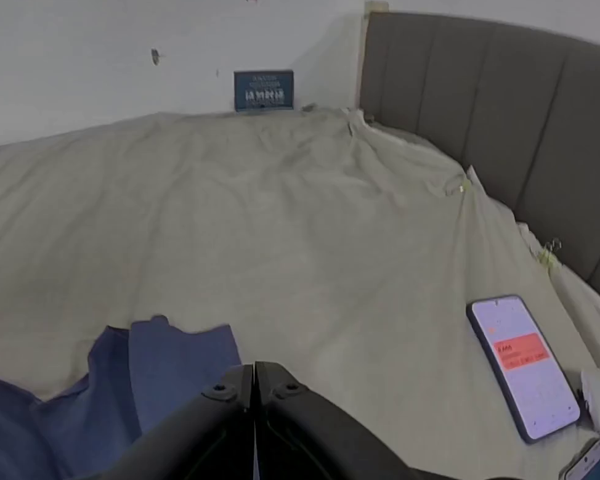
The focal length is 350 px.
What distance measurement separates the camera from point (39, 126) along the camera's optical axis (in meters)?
0.789

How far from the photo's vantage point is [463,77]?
0.533 metres

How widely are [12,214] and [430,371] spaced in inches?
24.19

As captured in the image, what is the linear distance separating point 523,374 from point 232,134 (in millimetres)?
681

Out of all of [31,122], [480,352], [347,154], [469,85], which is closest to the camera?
[480,352]

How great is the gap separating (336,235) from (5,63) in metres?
1.009

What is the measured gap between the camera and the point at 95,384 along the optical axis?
0.791 feet

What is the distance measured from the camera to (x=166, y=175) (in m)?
0.557

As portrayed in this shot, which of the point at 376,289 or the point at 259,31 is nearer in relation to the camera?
the point at 376,289

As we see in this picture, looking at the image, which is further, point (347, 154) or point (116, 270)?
point (347, 154)

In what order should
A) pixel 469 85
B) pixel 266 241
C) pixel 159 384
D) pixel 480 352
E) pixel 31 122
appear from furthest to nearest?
pixel 31 122, pixel 469 85, pixel 266 241, pixel 480 352, pixel 159 384

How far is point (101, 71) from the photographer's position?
77.7 cm

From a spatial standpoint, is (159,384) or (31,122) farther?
(31,122)

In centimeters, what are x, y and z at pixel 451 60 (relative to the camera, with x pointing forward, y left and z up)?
(55.2, -28.8, 32.2)

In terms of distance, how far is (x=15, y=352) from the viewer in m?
0.255

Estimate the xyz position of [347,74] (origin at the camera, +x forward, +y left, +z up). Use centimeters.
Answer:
(100.3, -15.8, 50.7)

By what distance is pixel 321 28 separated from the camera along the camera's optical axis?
89.9 centimetres

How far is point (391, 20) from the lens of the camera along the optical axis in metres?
0.724

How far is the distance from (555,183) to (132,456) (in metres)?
0.514

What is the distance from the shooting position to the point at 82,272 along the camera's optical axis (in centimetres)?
35.5

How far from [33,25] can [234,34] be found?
57.5 cm

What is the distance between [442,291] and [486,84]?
0.357 meters

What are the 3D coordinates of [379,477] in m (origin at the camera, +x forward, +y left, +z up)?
(0.056, -0.016, -0.045)
